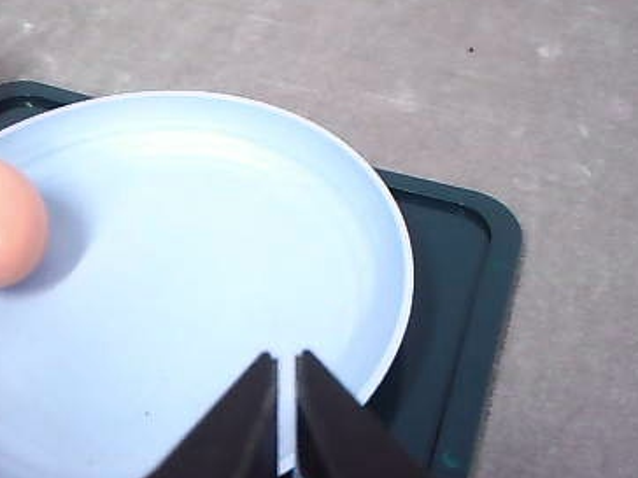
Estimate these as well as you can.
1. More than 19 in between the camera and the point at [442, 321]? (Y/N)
N.
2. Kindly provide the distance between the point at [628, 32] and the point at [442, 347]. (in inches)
9.3 in.
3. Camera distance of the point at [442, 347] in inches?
11.6 in.
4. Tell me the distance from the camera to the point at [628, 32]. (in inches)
16.9 in.
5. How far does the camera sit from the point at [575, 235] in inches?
13.2 in.
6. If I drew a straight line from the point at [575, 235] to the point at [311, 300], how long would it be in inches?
4.7 in.
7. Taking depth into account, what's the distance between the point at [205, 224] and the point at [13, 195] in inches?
3.0 in.
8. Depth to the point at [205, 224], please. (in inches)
12.8 in.
